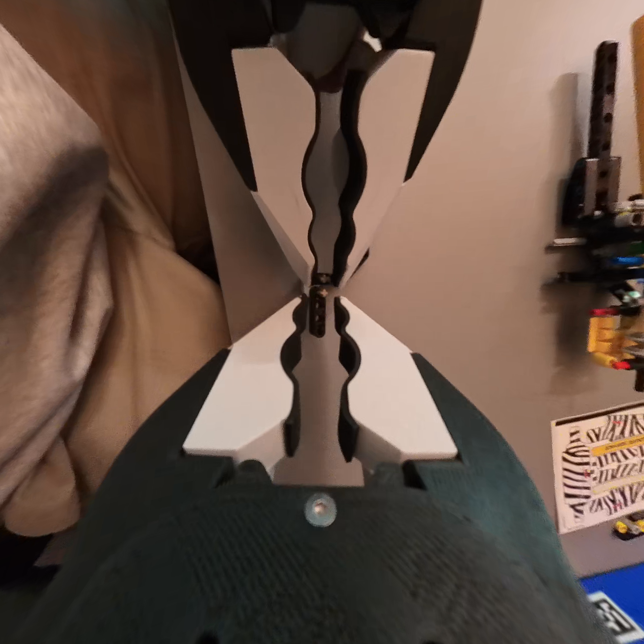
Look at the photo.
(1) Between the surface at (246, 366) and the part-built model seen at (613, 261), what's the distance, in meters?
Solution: Estimated: 0.216 m.
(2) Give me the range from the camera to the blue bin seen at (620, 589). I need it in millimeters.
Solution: 229 mm, roughly.
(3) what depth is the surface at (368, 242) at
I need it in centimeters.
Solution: I'd estimate 13.7 cm.
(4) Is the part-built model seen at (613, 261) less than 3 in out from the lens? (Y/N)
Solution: N.
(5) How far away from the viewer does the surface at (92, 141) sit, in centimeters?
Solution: I'd estimate 15.2 cm.
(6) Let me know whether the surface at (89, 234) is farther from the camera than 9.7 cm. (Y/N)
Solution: Y.
